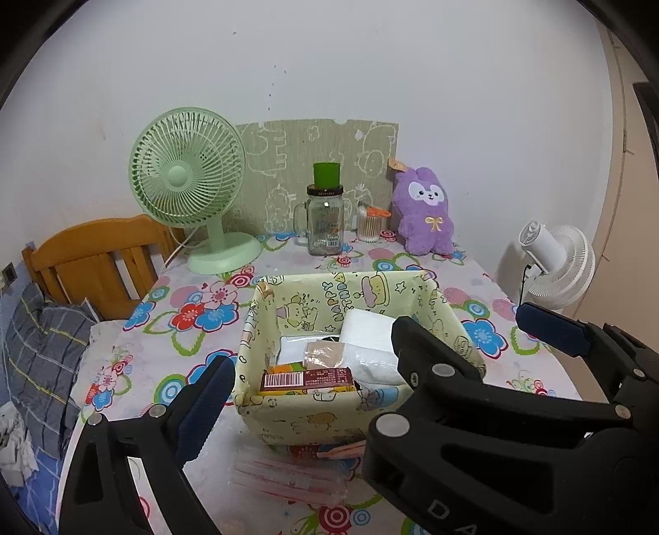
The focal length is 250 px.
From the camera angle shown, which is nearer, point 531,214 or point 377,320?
point 377,320

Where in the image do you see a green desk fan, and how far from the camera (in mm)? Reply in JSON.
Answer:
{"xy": [188, 180], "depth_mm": 323}

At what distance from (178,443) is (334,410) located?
0.368 ft

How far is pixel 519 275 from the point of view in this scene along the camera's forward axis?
79.7 centimetres

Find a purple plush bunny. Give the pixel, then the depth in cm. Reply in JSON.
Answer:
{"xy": [426, 217], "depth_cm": 50.6}

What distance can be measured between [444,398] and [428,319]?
0.21 meters

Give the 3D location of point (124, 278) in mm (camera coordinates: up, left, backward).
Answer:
(30, 687, -629)

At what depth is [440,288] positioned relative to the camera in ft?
1.40

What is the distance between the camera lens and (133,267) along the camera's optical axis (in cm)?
59.3

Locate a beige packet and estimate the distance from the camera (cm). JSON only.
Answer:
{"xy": [325, 352], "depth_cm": 21.1}

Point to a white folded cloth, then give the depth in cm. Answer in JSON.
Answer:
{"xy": [367, 329], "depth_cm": 24.2}

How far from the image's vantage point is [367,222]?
0.55m

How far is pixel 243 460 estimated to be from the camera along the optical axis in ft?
0.57

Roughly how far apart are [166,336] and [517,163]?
0.97 m

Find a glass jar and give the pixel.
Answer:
[323,224]

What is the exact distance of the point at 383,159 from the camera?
550mm

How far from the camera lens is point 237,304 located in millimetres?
390

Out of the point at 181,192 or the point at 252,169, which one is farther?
the point at 252,169

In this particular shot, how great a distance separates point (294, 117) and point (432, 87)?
13.80 inches

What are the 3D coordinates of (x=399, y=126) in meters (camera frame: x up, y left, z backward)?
(0.386, -0.160, -0.505)

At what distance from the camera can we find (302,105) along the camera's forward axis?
1.509ft

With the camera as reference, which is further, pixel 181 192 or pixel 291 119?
pixel 291 119

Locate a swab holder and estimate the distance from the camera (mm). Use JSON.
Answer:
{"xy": [368, 224], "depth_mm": 557}
